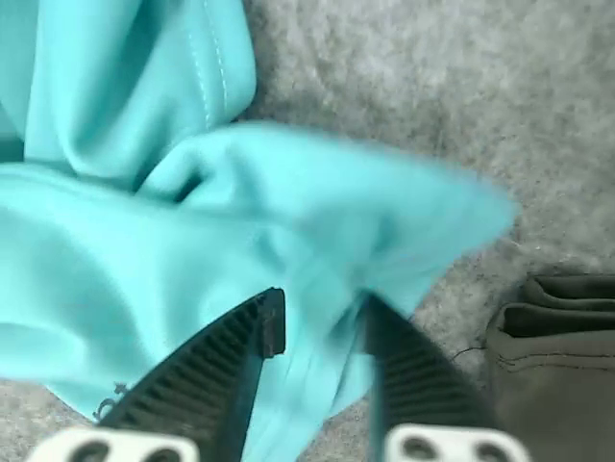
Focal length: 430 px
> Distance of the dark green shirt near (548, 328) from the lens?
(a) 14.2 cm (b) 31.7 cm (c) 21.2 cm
(a) 14.2 cm
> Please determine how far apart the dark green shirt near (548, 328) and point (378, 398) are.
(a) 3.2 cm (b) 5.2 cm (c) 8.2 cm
(c) 8.2 cm
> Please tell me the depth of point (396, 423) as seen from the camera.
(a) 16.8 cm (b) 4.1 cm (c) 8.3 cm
(c) 8.3 cm
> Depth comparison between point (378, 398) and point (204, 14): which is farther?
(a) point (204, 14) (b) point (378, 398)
(a) point (204, 14)
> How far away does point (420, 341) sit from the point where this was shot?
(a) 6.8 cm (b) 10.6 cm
(b) 10.6 cm
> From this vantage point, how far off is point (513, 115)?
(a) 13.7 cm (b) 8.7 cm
(a) 13.7 cm
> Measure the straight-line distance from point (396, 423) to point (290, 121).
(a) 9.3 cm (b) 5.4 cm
(a) 9.3 cm
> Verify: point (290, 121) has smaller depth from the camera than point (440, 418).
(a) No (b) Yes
(a) No
